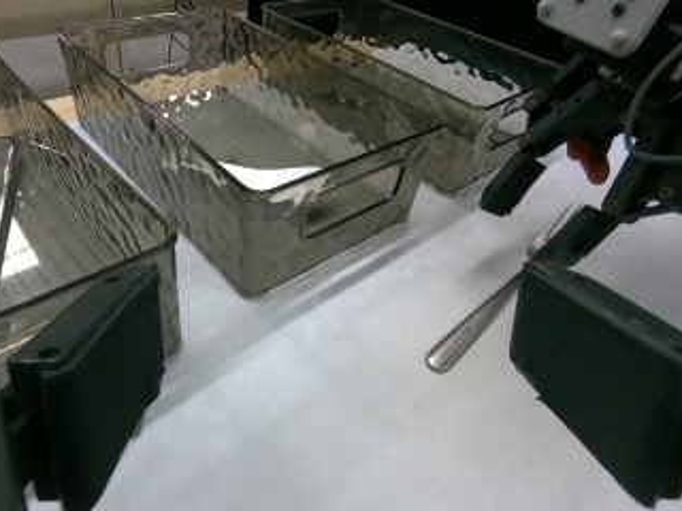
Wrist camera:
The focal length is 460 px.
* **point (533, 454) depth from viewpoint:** 0.23 m
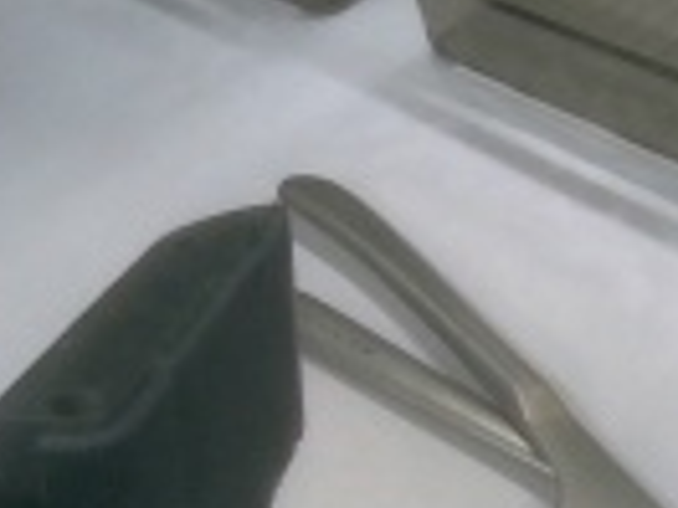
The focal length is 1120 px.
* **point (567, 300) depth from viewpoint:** 0.26 m
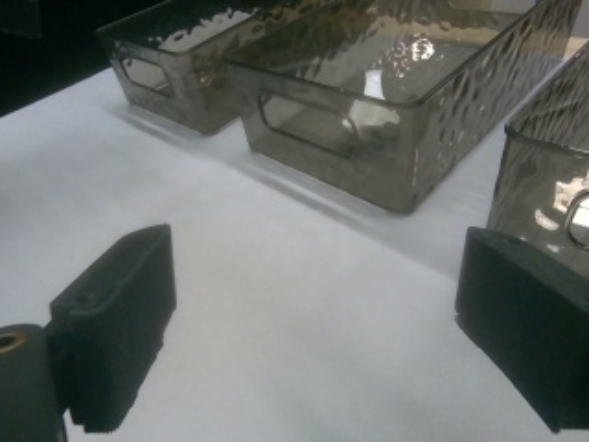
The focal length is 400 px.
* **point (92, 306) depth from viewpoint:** 0.06 m
